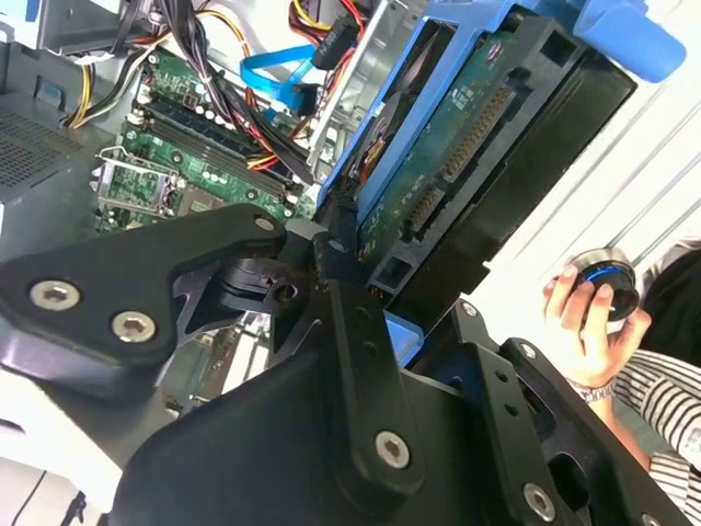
| the spot at pixel x=489, y=358 camera depth (mm) | 97 |
| greater camera distance (the spot at pixel x=158, y=421, the spot at pixel x=416, y=214) | spot at pixel x=416, y=214 |
| farther from viewpoint the spot at pixel x=399, y=305 vs the spot at pixel x=439, y=476 | spot at pixel x=399, y=305 |
